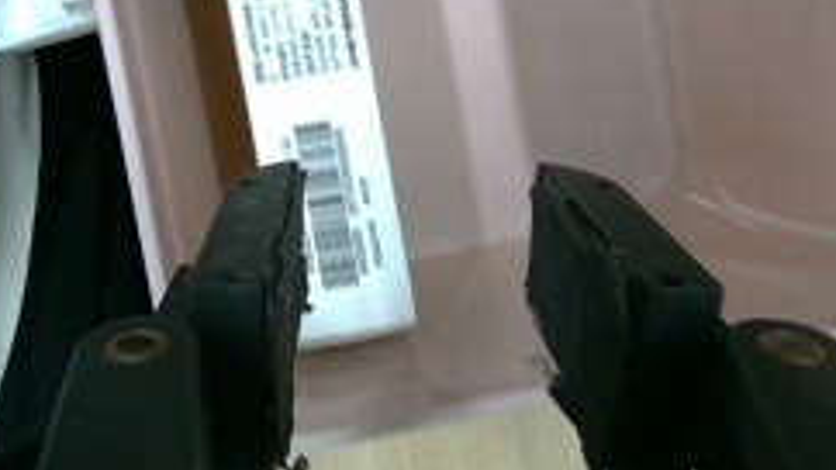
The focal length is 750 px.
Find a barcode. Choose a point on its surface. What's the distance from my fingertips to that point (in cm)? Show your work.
Where the fingertips would meet: pixel (410, 233), depth ≈ 11.2 cm
Barcode: pixel (319, 146), depth ≈ 16.6 cm
Forward = object depth - fingertip depth = 16.6 - 11.2 = 5.4 cm
Right of the fingertips ≈ -1.6 cm
Down from the fingertips ≈ -1.5 cm
Distance = √(forward² + right² + down²) = √(5.4² + (-1.6)² + (-1.5)²) = 5.8 cm
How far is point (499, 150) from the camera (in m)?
0.259
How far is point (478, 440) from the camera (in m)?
0.270
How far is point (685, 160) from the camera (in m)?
0.252
